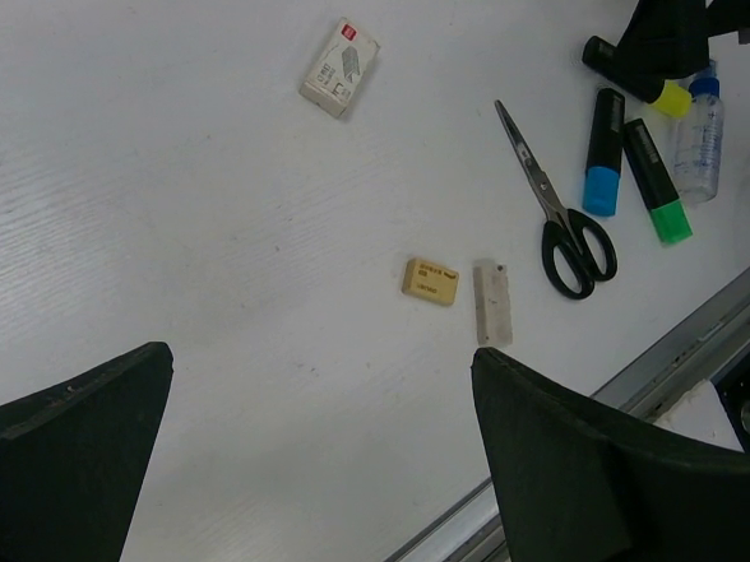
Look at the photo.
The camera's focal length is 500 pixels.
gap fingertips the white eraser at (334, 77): 212 mm.
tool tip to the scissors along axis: 189 mm.
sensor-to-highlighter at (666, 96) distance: 405 mm.
